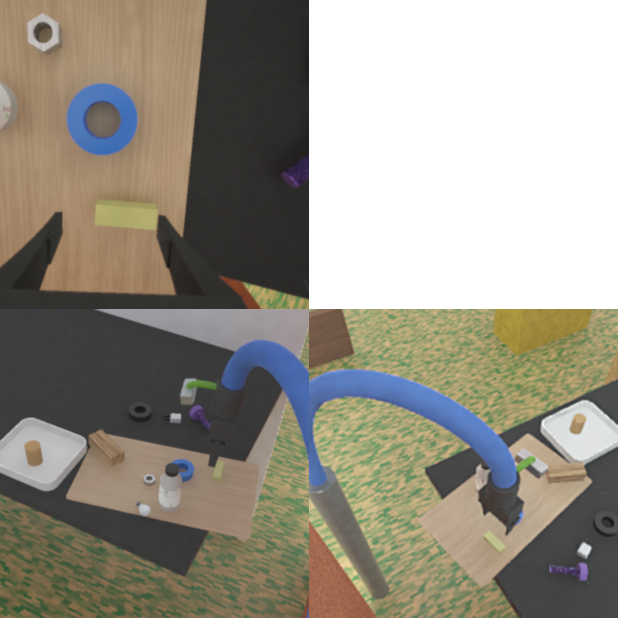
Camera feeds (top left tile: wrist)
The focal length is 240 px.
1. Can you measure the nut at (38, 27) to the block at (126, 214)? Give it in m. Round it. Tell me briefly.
The distance of the nut at (38, 27) from the block at (126, 214) is about 0.18 m.
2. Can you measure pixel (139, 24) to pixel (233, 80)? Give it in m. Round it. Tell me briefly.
The distance of pixel (139, 24) from pixel (233, 80) is about 0.10 m.
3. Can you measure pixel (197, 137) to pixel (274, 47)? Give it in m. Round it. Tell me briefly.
The distance of pixel (197, 137) from pixel (274, 47) is about 0.10 m.
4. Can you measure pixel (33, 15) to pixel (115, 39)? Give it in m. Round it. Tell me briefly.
The distance of pixel (33, 15) from pixel (115, 39) is about 0.07 m.
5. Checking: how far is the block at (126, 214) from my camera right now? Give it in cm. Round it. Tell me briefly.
Looking through the camera, the block at (126, 214) is about 22 cm away.
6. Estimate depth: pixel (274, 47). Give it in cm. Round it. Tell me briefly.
The depth of pixel (274, 47) is 23 cm.
